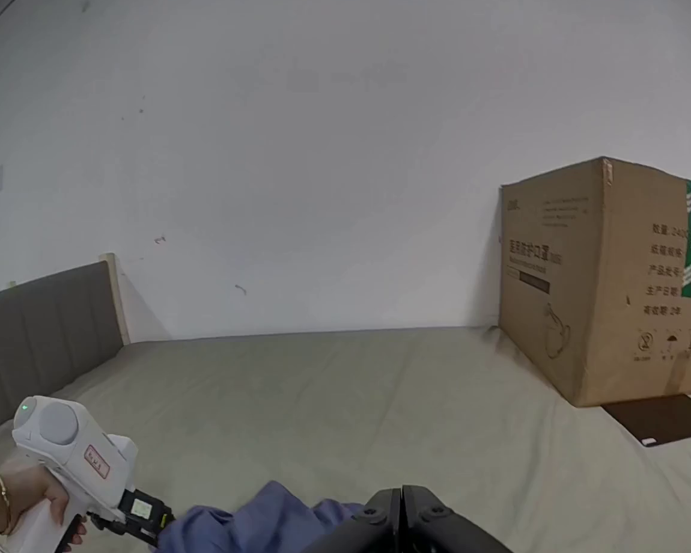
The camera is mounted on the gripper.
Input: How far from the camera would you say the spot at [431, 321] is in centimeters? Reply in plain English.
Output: From where the picture was taken, the spot at [431, 321] is about 115.5 centimeters away.
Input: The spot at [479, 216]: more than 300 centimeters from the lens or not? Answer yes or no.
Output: no
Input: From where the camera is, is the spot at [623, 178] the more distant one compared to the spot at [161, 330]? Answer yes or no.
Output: no
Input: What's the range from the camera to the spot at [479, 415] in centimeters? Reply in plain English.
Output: The estimated depth of the spot at [479, 415] from the camera is 55.9 centimeters.
